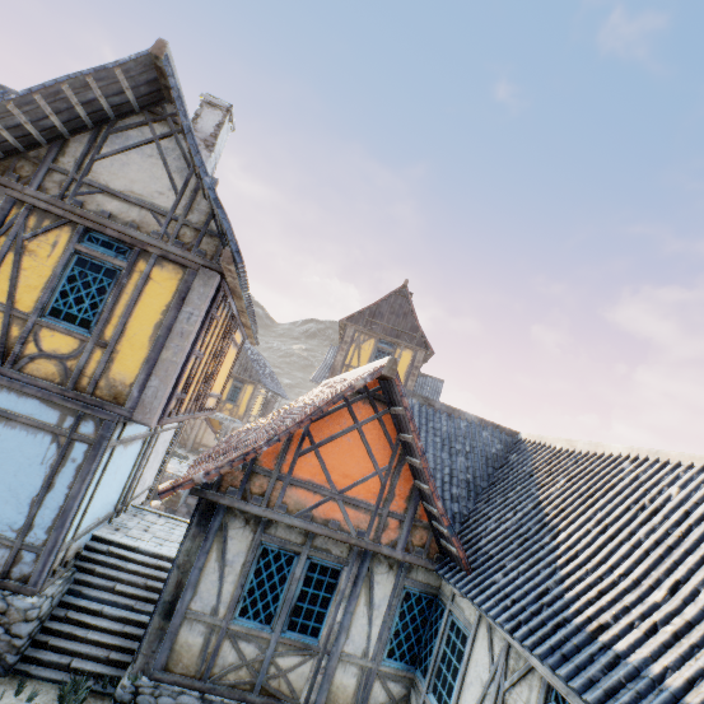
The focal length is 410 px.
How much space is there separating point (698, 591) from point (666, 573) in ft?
1.24

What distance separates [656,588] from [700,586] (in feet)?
1.41

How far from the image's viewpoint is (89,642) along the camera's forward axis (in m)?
6.87

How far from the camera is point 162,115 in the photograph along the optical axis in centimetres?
781

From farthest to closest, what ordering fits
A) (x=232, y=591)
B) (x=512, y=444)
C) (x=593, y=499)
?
(x=512, y=444) → (x=232, y=591) → (x=593, y=499)

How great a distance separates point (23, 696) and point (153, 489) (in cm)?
664

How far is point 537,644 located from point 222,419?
23.8m

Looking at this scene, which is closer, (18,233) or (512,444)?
(18,233)

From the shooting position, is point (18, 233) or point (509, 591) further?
point (18, 233)

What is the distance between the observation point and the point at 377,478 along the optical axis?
704 cm

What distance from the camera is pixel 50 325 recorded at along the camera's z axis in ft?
23.1

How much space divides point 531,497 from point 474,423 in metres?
2.70

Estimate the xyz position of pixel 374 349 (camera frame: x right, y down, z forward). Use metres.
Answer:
(1.16, -0.10, 20.25)

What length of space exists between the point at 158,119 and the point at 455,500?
9.43 meters

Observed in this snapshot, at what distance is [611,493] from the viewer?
6338mm

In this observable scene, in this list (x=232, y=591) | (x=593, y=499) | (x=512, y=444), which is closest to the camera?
(x=593, y=499)

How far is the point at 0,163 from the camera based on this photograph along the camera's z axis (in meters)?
7.20

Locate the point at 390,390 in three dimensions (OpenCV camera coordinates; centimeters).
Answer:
(66, 66, 693)

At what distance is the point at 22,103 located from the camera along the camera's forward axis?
6.46 metres

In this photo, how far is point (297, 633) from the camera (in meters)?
6.99

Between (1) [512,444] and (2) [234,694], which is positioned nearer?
(2) [234,694]

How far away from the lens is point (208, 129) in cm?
1124

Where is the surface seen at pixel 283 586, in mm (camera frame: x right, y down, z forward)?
(-1177, 4043, 7035)
